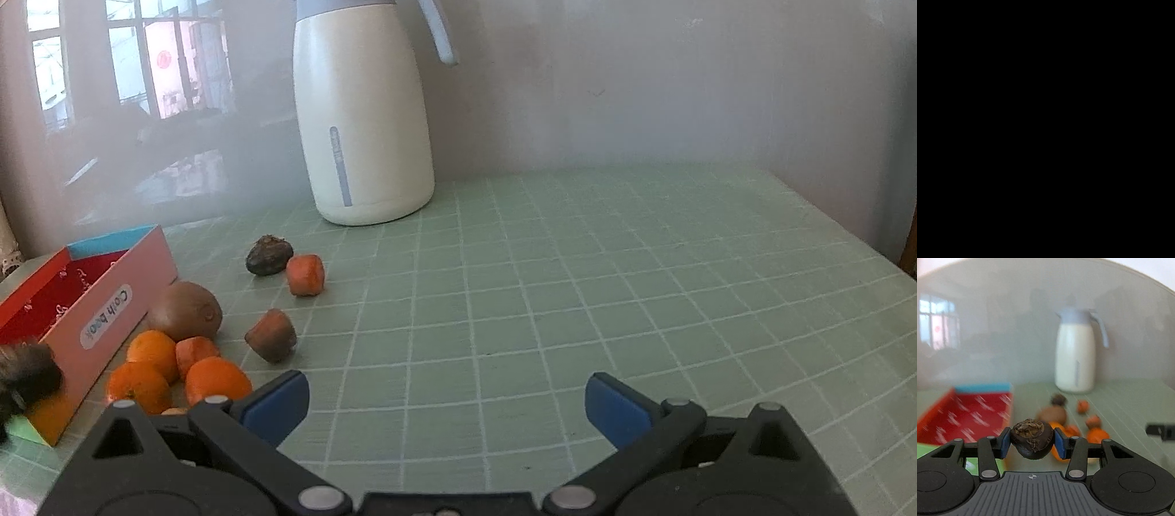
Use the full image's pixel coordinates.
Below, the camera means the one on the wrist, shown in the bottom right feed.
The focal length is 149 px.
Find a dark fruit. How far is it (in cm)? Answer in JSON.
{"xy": [1032, 439], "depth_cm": 11.5}
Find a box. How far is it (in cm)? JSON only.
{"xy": [963, 414], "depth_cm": 34.1}
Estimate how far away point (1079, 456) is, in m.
0.076
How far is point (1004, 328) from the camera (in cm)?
49.4
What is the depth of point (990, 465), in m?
0.067
